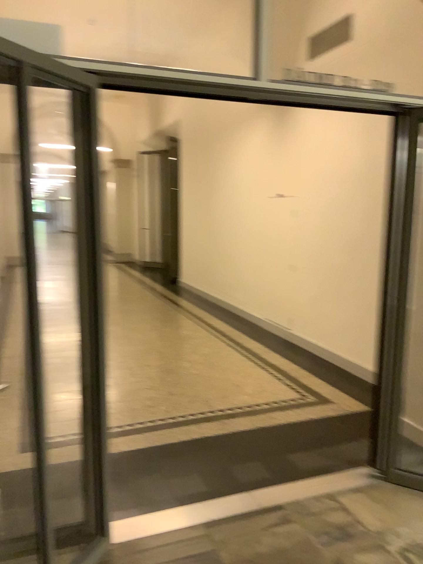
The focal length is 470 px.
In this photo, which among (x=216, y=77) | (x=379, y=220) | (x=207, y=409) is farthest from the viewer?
(x=379, y=220)

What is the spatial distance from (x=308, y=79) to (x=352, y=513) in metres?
2.27

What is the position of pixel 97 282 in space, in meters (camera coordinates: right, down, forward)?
(-0.51, 0.03, 2.10)

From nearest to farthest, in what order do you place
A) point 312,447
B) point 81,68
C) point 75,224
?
point 81,68, point 75,224, point 312,447

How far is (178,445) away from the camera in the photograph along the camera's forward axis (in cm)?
315

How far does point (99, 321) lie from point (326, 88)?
1.60 metres

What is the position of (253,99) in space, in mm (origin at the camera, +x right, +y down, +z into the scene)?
(207, -854, 2271)

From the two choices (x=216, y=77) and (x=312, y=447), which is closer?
(x=216, y=77)

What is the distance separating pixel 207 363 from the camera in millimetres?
4863

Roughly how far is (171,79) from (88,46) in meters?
0.42

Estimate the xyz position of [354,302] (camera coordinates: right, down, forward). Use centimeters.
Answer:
(142, 26, 462)

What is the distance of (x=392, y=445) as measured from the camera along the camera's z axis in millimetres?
2812

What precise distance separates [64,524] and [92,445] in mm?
368

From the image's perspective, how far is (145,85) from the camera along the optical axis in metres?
2.03

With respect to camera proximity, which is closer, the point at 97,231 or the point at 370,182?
the point at 97,231

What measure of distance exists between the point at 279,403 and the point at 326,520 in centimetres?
148

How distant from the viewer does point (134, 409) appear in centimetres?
371

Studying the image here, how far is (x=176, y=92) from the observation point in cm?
212

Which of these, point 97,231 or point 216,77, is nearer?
point 97,231

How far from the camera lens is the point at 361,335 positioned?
4539 millimetres

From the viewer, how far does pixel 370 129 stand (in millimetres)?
4324

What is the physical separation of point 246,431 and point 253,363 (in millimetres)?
1547

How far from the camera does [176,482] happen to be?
272 cm
